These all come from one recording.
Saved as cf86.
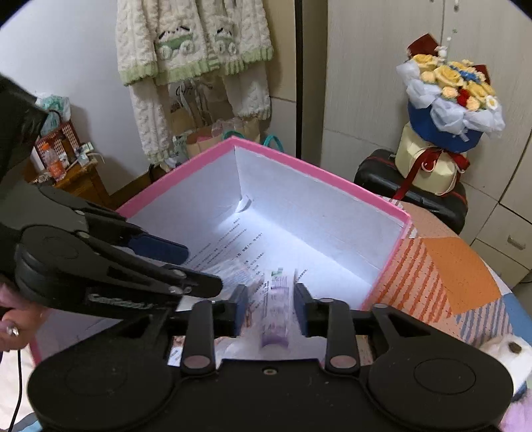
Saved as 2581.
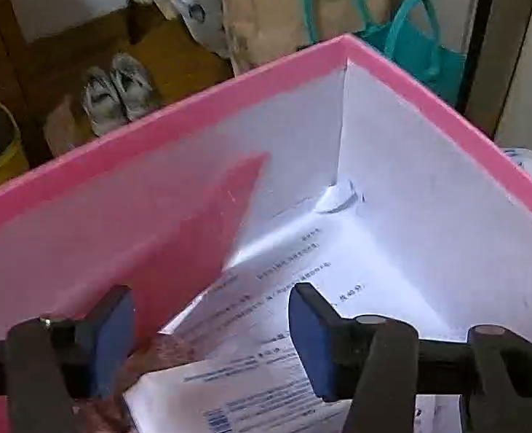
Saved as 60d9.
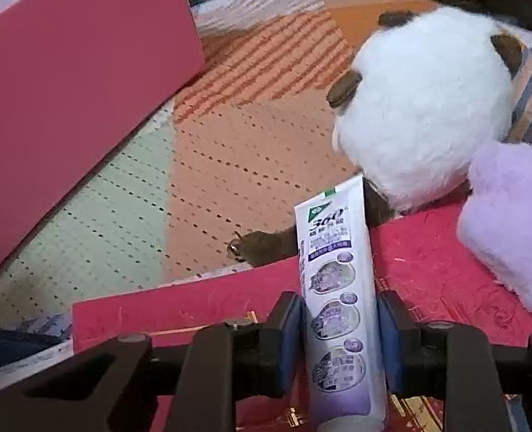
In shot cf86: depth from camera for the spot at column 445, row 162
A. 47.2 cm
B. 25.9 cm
A. 47.2 cm
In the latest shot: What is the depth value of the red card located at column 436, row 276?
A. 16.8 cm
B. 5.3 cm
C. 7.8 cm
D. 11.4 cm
A. 16.8 cm
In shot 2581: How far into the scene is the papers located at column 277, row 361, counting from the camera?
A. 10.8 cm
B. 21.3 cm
B. 21.3 cm
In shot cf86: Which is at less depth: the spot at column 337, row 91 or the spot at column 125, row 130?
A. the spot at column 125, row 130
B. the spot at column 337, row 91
B. the spot at column 337, row 91
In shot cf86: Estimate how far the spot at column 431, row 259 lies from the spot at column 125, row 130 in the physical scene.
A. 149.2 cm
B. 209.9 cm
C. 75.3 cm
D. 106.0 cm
A. 149.2 cm
